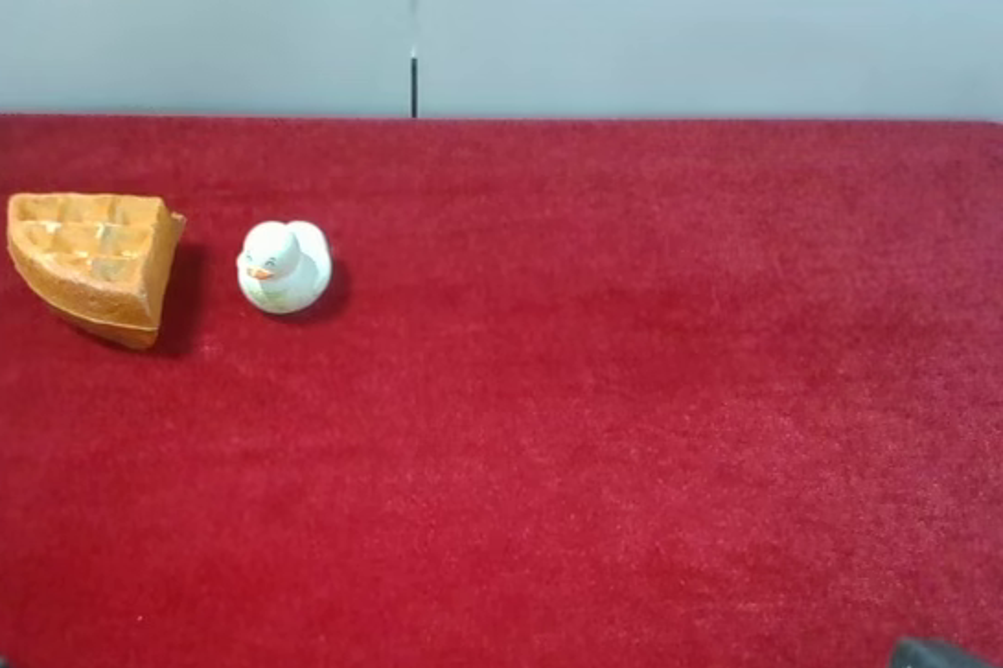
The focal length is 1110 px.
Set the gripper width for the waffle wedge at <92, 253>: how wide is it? 76 millimeters, roughly.
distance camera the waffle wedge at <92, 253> The depth is 521 millimeters.
